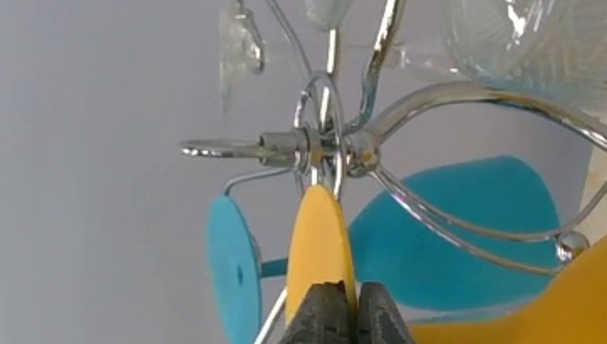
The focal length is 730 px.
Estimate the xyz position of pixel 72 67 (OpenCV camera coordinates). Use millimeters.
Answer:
(-166, -75, 548)

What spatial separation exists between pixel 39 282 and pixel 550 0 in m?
0.512

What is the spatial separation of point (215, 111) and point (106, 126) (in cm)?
8.2

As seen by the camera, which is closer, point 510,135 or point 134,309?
point 134,309

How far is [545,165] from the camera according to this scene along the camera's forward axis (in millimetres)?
652

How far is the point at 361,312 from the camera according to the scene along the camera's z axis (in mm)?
123

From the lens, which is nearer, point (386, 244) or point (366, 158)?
point (366, 158)

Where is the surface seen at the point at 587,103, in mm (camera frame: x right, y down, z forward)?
(78, -19, 193)

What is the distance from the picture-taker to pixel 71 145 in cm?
56.3

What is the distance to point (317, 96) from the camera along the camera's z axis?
0.266 meters

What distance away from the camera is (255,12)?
1.104 ft

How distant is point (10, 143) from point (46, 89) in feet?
0.156

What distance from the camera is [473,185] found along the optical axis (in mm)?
359

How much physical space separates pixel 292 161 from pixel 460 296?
5.00 inches

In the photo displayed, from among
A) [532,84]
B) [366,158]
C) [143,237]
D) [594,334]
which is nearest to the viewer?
[594,334]

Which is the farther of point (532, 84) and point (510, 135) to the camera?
point (510, 135)

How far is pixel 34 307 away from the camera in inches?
23.25

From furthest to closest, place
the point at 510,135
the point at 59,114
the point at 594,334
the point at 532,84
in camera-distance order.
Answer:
1. the point at 510,135
2. the point at 59,114
3. the point at 532,84
4. the point at 594,334

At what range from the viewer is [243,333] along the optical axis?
13.49 inches

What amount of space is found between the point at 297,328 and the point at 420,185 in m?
0.254

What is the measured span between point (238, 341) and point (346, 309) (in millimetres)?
235

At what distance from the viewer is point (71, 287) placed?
594 mm

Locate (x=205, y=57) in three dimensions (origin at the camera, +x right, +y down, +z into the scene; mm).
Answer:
(-74, -87, 569)
